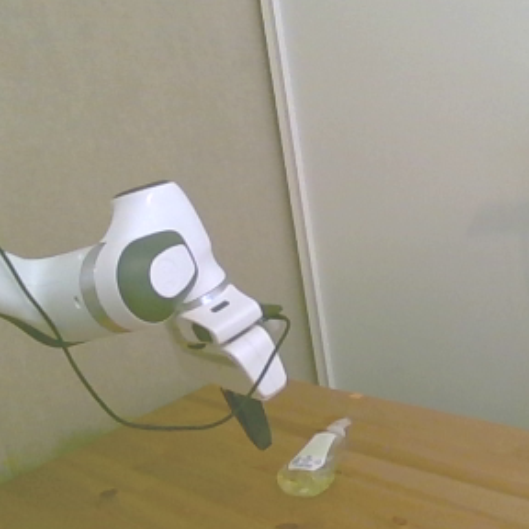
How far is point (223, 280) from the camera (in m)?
0.823
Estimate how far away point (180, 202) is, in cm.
77.7
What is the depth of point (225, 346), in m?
0.772
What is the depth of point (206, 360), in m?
0.859
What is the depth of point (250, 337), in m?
0.779
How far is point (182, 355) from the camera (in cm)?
91.3
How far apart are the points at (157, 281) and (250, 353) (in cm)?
13.1
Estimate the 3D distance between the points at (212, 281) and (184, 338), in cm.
7.2
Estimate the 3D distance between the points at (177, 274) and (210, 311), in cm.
7.5
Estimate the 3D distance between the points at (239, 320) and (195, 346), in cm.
8.5
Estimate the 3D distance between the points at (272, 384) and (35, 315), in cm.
25.1
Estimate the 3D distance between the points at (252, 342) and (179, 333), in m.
0.092
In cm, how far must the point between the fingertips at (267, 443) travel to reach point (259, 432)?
2.9
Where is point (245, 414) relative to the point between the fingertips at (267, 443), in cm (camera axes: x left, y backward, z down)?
2.3, 3.0, -4.2
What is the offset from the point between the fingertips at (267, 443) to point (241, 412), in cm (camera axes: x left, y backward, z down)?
2.9, 2.3, -4.3
